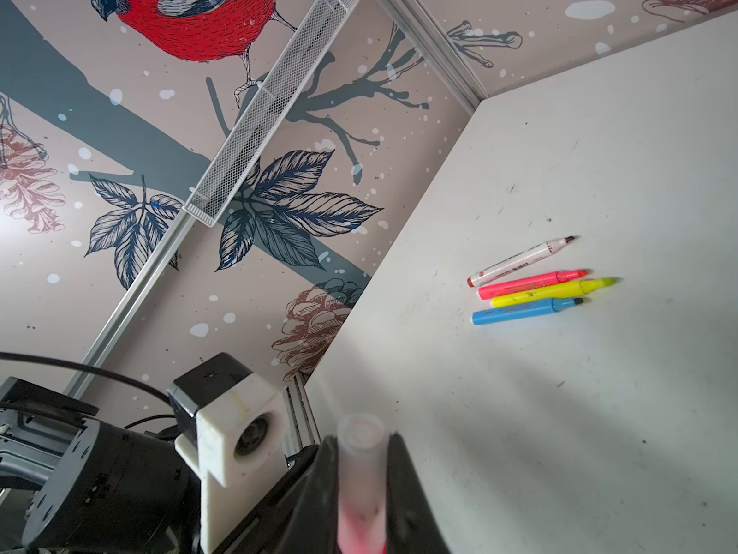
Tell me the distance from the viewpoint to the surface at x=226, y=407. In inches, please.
5.1
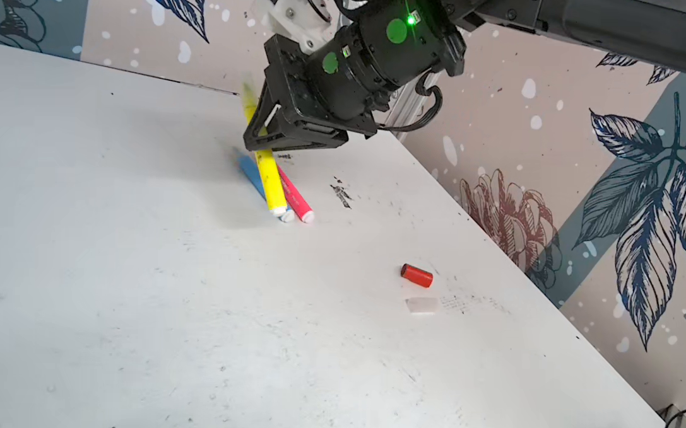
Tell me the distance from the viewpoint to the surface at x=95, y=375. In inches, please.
11.7
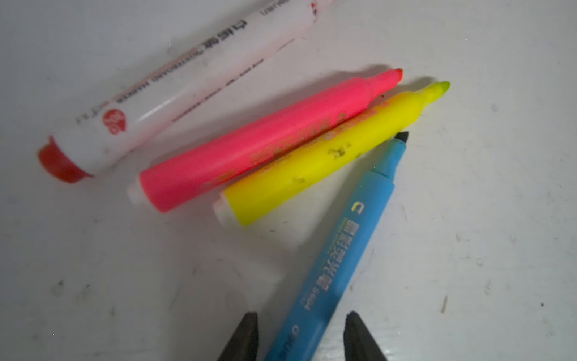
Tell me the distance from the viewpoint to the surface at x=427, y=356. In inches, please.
4.4
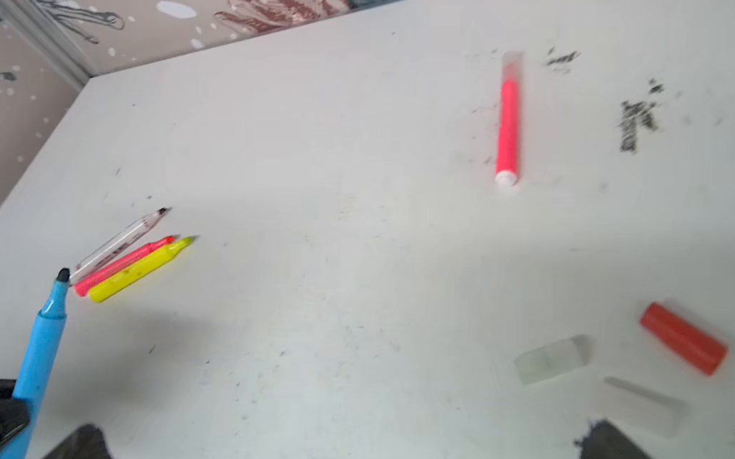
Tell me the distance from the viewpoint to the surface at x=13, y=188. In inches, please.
27.7
